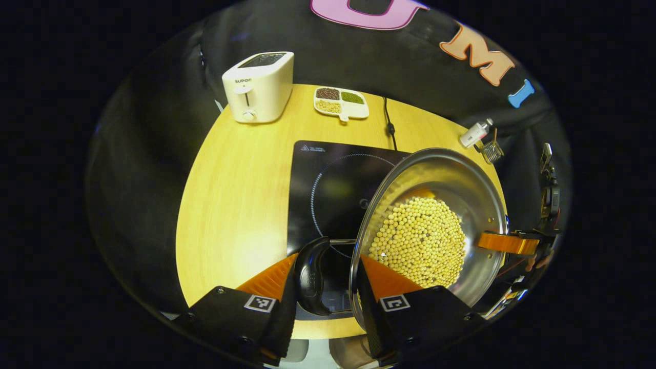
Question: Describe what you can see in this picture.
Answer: A metal pan holding round yellowish beans is tilted over a black cooktop on a yellow wooden table, with a white toaster and a small divided tray behind it and gripper jaws in front.

Question: Could you estimate how far the black induction cooktop near (328, 184) is from the camera? Answer in a sentence.
Answer: It's 0.250 m away.

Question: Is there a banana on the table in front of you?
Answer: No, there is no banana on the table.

Question: what is distance between point (360, 122) and the round yellow wooden table near (230, 195)
Tell me briefly.
Answer: Around 0.354 m, point to point.

Question: please estimate depth for the round yellow wooden table near (230, 195)
Answer in a sentence.
Answer: It's about 0.252 m away.

Question: Does point (267, 219) fall at a range of less than 0.1 m from the camera? True or false?
Answer: False.

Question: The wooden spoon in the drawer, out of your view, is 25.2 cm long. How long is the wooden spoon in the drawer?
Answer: The wooden spoon is 25.2 cm long.

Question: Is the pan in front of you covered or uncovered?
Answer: Uncovered

